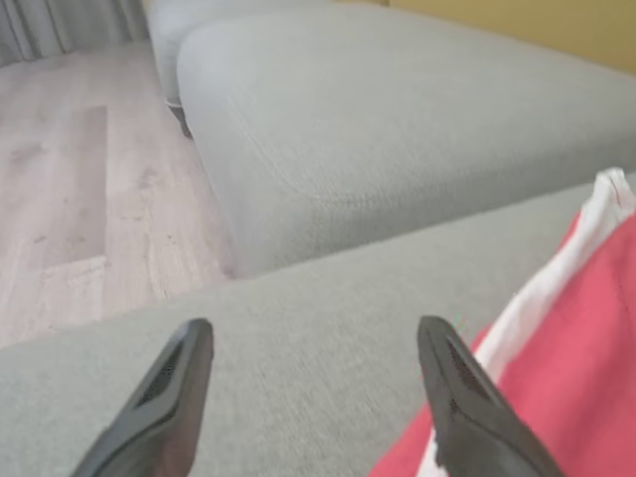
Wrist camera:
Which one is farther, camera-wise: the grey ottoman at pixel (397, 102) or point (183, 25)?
point (183, 25)
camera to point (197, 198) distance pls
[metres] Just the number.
1.30
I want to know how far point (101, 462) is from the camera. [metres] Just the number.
0.07
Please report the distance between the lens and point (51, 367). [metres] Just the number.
0.28
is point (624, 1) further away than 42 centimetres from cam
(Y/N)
Y
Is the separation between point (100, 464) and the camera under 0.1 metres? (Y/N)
Y
